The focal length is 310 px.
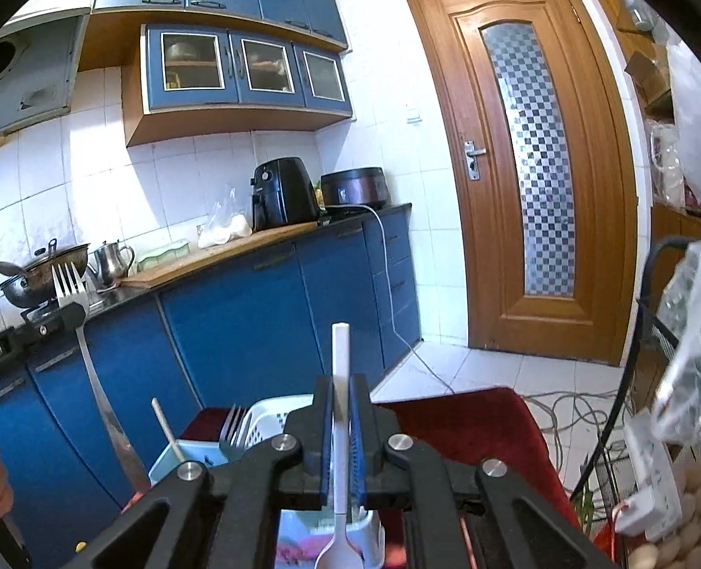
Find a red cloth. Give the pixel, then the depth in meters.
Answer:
(478, 429), 0.361 meters

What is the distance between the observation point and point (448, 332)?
1.64m

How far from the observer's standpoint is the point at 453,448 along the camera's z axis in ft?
1.11

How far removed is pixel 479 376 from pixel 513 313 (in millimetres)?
347

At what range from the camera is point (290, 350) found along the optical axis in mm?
971

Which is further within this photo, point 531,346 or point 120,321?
point 531,346

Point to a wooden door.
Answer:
(533, 159)

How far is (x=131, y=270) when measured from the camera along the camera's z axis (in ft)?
2.99

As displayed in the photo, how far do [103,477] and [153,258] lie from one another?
77.1 cm

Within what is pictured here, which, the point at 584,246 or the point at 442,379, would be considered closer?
the point at 584,246

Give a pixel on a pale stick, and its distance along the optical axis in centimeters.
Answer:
(165,424), 23.5 centimeters

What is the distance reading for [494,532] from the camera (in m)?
0.04

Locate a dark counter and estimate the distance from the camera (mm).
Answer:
[287,239], 925 mm

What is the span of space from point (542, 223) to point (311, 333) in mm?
1083

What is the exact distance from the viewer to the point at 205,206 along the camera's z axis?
121.0 cm

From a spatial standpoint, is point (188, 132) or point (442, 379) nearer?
point (188, 132)

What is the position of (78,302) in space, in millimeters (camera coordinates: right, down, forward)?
(-188, 9, 151)

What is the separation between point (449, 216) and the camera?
1426 mm

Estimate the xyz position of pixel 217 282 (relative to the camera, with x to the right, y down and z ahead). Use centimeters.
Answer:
(-35.0, -0.8, 75.7)

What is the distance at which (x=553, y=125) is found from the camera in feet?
3.15

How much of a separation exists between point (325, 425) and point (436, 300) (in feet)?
5.25
